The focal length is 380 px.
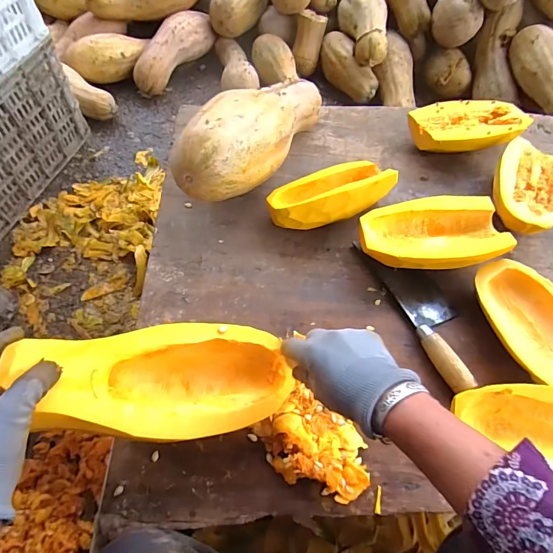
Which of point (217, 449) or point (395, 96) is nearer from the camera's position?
point (217, 449)

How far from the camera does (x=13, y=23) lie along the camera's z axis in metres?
0.825

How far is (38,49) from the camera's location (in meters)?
0.906

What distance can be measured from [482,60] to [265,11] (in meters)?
0.736

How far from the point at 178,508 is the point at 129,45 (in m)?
1.331

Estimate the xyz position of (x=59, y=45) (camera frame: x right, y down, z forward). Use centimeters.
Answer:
(-70.6, -75.3, 124.5)

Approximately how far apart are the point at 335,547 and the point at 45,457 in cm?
53.3

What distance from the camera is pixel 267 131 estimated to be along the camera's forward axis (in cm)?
57.2

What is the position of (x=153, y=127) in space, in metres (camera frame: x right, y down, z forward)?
(-0.385, -0.465, 1.196)

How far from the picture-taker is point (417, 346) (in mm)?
526

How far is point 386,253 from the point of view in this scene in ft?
1.780

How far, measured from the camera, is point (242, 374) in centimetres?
48.0

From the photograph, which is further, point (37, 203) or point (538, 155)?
point (37, 203)

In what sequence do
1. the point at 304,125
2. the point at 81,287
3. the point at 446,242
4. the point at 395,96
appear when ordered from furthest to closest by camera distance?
the point at 395,96 > the point at 81,287 > the point at 304,125 > the point at 446,242

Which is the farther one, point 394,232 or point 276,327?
point 394,232

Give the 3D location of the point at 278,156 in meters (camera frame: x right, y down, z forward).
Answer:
(0.003, -0.192, 0.609)

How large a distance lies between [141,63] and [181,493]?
48.65 inches

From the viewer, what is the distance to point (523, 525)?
244mm

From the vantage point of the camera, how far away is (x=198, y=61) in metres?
1.366

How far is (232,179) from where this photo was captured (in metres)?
0.545

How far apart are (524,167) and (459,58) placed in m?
0.752

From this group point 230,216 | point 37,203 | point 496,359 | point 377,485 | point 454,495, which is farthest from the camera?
point 37,203

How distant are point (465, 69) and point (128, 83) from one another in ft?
3.556
